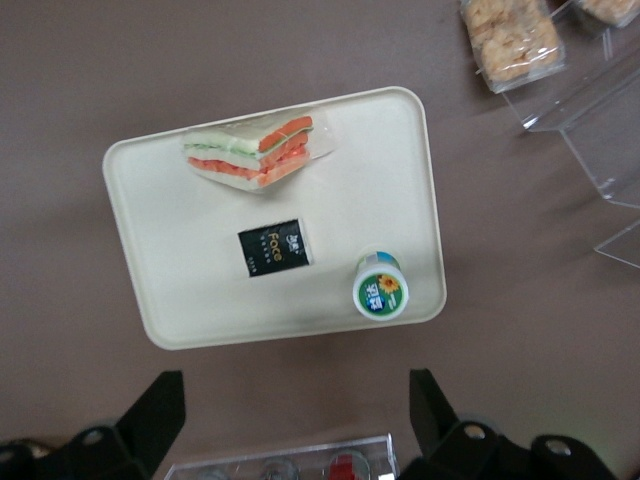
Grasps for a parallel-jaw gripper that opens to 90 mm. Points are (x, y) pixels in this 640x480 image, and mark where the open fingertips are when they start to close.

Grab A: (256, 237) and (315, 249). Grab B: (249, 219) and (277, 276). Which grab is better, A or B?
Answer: B

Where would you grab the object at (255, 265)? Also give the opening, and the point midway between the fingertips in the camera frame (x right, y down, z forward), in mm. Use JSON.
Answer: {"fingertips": [[269, 214], [286, 275]], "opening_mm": 75, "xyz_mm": [-54, 6, 455]}

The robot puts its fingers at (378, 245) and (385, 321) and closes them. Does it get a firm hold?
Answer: Yes

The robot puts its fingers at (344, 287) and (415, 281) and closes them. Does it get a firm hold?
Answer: Yes

